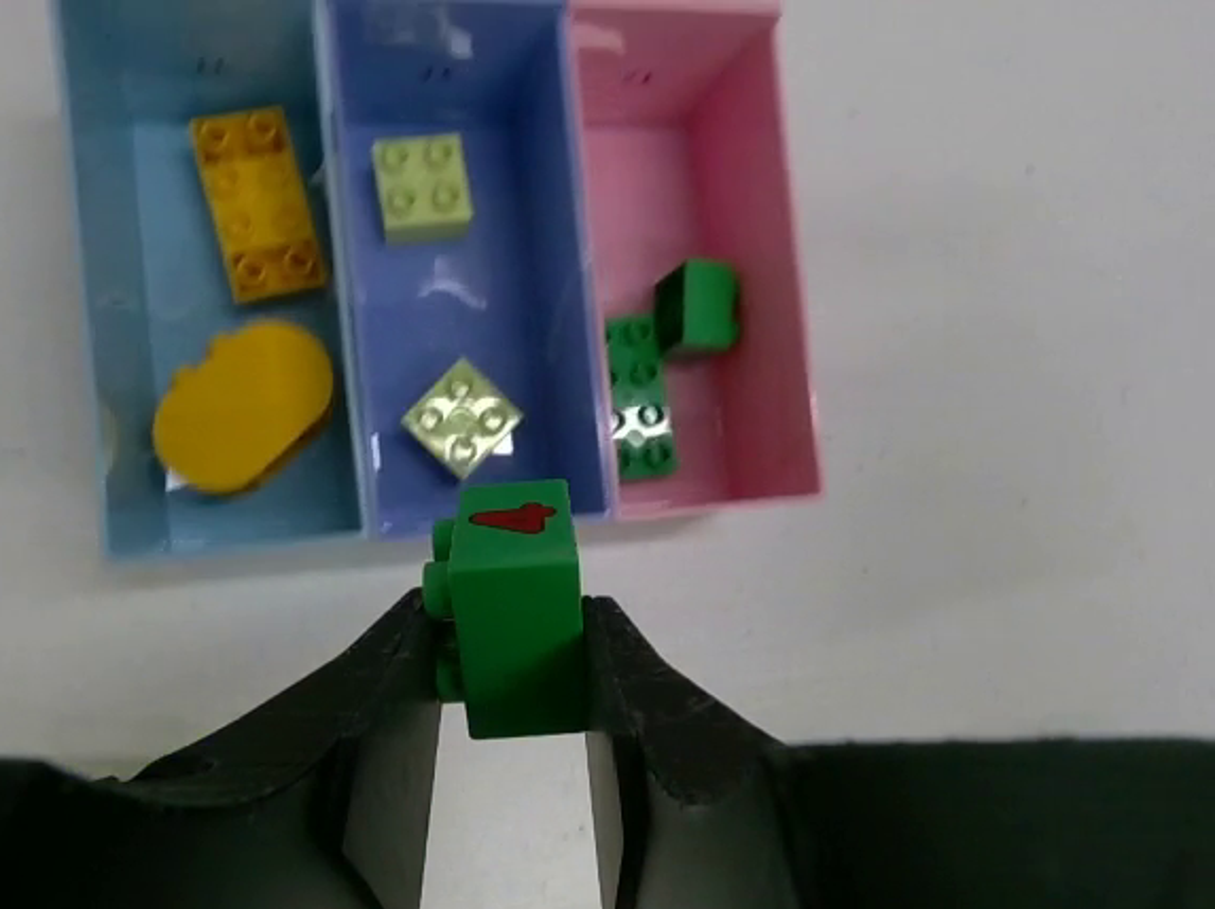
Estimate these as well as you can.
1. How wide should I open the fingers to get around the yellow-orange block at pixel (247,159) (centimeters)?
3.2 cm or so.
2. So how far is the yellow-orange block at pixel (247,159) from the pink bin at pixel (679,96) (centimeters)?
Roughly 16.3 cm in a straight line.
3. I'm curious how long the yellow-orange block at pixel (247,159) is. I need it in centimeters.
Looks like 6.4 cm.
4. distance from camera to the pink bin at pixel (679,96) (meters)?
0.318 m from the camera.
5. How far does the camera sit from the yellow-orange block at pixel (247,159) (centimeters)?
Maybe 28.6 cm.
